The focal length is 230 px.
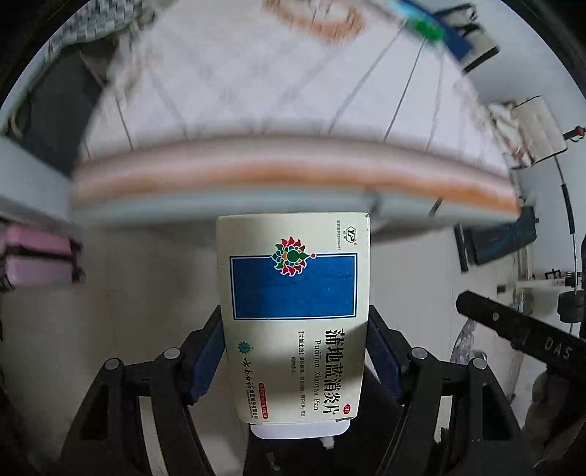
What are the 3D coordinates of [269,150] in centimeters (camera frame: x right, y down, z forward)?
(-2.6, -9.6, 20.5)

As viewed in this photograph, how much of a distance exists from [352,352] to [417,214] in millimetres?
208

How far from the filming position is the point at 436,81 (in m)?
0.262

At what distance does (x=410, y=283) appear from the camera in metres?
1.013

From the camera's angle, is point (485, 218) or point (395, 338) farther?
point (485, 218)

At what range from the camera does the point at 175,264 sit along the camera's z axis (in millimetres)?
840

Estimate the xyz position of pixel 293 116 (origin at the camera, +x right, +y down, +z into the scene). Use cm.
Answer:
(-0.3, -14.2, 21.2)

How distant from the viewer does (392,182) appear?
0.223 m

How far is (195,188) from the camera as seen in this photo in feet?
0.631

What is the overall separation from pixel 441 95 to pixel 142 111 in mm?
451

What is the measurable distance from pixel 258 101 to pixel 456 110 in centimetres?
33.8

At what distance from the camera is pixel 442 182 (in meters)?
0.236

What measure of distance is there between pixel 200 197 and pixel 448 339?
144.8 cm

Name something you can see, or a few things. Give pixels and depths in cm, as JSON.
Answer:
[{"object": "cream medicine box", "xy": [295, 315], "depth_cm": 10.0}, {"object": "white checked cloth", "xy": [256, 92], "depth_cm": 20.8}]

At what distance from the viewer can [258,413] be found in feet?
0.323

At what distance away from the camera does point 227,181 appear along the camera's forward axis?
0.197 meters

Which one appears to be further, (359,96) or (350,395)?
(359,96)

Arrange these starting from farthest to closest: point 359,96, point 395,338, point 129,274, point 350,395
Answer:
point 129,274, point 359,96, point 350,395, point 395,338
